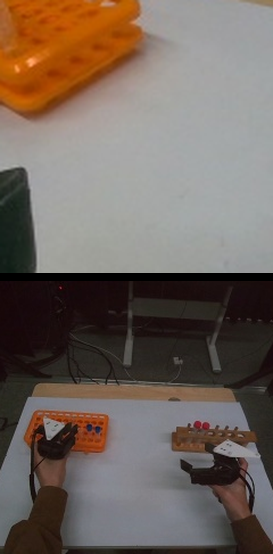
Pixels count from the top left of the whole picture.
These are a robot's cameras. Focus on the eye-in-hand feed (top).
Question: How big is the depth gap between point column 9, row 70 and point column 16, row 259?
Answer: 0.251 m

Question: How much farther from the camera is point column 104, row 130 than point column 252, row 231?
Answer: 0.095 m

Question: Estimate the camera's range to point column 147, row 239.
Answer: 0.253 m

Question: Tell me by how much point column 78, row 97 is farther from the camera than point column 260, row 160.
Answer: 0.094 m

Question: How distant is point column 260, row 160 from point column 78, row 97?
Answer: 0.158 m

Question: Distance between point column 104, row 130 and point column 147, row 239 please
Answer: 0.106 m

